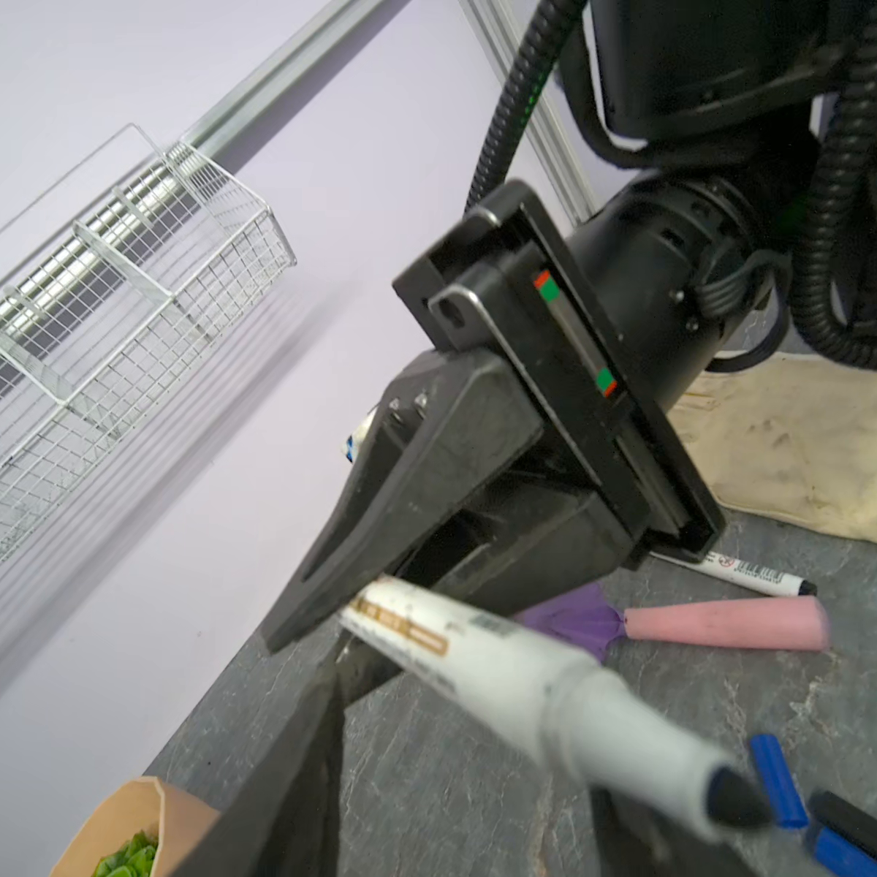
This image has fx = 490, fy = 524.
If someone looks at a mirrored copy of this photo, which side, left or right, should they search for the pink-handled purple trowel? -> Left
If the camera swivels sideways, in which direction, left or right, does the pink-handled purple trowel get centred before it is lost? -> Right
